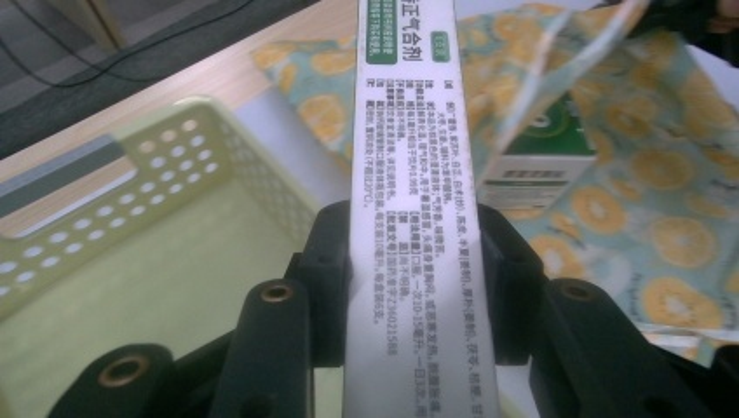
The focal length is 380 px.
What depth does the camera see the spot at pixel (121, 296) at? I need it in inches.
I'd say 10.4 in.
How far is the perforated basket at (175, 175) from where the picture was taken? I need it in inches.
10.9 in from the camera.
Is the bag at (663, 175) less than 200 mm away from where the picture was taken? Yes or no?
no
